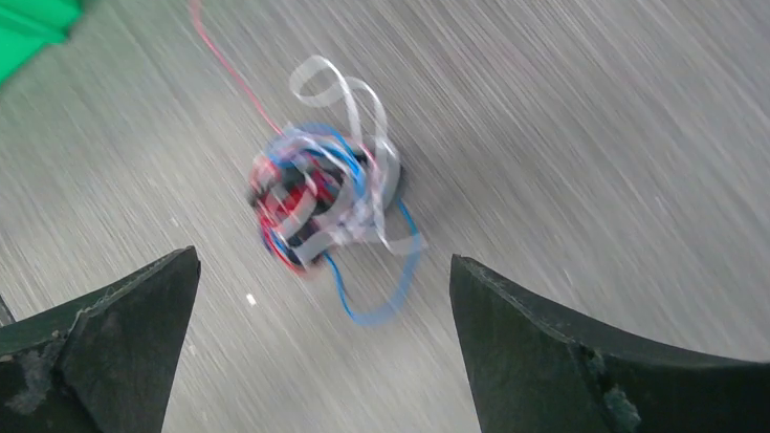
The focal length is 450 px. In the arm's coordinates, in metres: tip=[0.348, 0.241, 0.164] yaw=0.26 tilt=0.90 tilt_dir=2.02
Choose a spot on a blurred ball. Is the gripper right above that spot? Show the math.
Blurred ball: pixel (324, 199)
Spot straight below the gripper: (369, 241)
Gap right in the image ≈ -0.022 m
Gap up in the image ≈ 0.023 m
Image right, in the arm's axes = (cos(yaw), sin(yaw)) = (cos(0.26), sin(0.26)) = (0.966, 0.257)
Image up, in the arm's axes = (-sin(yaw), cos(yaw)) = (-0.257, 0.966)
Move = gap right × image right + gap up × image up = -0.022 × (0.966, 0.257) + 0.023 × (-0.257, 0.966) = (-0.027, 0.017) m
New position = tip + move = (0.348, 0.241) + (-0.027, 0.017) = (0.321, 0.258) m
Distance to move = √((-0.027)² + 0.017²) = 0.032 m
Lined up (within 0.02 m)? 0.032 ≥ 0.02, so no
